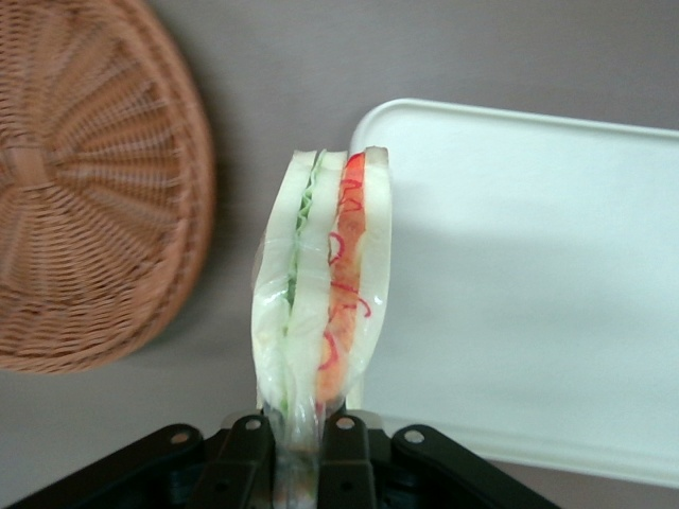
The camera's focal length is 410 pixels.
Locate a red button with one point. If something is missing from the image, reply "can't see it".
can't see it
Can you see the basket?
yes
Which is nearer to the camera, would you say: the spot at x=68, y=434 or the spot at x=153, y=147?
the spot at x=153, y=147
In the actual world, the spot at x=647, y=133 is how far from the spot at x=572, y=306?
~12.8 cm
Any sandwich in view?
yes
Does the gap between the lens and the tray at pixel x=530, y=287 exceed 20 cm? If something is missing from the image, reply "can't see it".
yes
